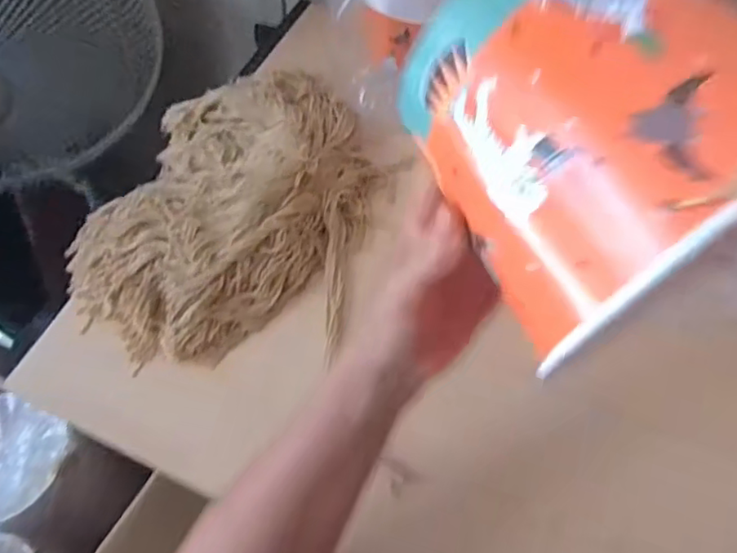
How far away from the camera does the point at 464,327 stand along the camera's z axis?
32.7cm

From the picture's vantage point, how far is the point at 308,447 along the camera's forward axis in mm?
353

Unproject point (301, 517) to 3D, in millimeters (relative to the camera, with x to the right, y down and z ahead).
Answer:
(-38, 141, 360)

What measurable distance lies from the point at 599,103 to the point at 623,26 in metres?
0.031

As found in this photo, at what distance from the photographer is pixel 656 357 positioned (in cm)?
51.2

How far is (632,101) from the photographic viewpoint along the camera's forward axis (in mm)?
182

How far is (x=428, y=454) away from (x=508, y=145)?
1.291 feet

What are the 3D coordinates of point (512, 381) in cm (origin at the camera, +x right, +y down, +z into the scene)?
(13.6, 9.9, 55.0)

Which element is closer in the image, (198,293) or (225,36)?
(198,293)

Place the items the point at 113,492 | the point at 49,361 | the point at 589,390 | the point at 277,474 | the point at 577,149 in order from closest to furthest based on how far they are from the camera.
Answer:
the point at 577,149 < the point at 277,474 < the point at 589,390 < the point at 49,361 < the point at 113,492

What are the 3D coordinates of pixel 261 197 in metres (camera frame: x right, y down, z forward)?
(-0.101, -0.076, 0.563)

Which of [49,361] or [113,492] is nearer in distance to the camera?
[49,361]

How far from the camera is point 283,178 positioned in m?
0.566

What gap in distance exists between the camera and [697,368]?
494 millimetres

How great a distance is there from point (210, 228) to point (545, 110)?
1.397 feet

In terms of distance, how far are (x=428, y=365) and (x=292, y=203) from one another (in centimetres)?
28.1

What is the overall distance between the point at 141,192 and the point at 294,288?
192 millimetres

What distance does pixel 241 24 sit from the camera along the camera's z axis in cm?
97.2

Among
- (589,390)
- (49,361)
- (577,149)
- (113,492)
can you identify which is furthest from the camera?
(113,492)

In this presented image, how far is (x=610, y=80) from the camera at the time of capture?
0.187 metres

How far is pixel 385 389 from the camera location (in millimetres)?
341

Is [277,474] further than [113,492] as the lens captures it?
No

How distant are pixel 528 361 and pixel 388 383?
25.0 cm
